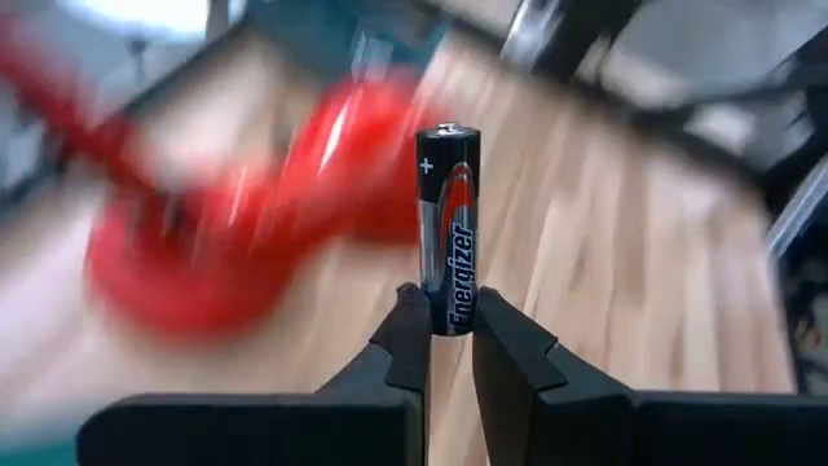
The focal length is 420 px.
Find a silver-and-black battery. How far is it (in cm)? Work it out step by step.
Location: (449, 141)
Edge pixels: (421, 229), (476, 229)
Size in pixels = 476 - 421 = 55 px
Real size ~ 1.3 cm
Depth = focal length * real size / size in pixels = 420 * 1.3 / 55 = 9.9 cm
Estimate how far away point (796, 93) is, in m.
0.528
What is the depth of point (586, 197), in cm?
51.9
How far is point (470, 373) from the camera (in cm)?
35.9
